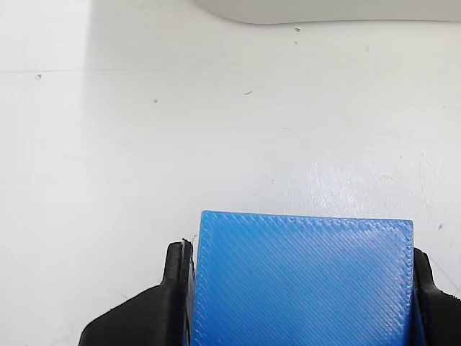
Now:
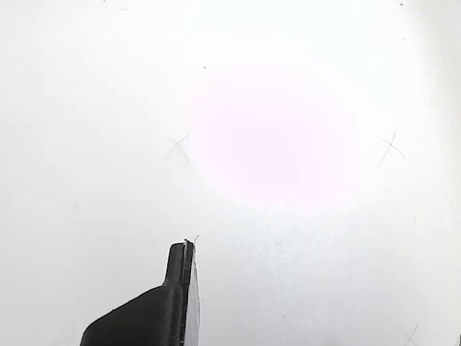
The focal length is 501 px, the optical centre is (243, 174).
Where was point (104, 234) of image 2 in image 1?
out of view
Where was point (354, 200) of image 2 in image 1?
out of view
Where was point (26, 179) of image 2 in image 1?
out of view
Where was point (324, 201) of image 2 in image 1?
out of view
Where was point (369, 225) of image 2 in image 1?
out of view
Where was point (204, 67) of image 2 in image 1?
out of view
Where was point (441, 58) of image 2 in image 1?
out of view
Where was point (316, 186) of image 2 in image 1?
out of view
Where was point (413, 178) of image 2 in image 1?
out of view
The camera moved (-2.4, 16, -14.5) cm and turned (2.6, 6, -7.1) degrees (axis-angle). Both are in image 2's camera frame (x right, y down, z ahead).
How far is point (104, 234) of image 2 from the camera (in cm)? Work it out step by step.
In image 1: out of view, so can't triangulate
Estimated depth ≈ 25.9 cm
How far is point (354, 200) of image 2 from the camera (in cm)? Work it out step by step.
In image 1: out of view, so can't triangulate
Estimated depth ≈ 28.0 cm
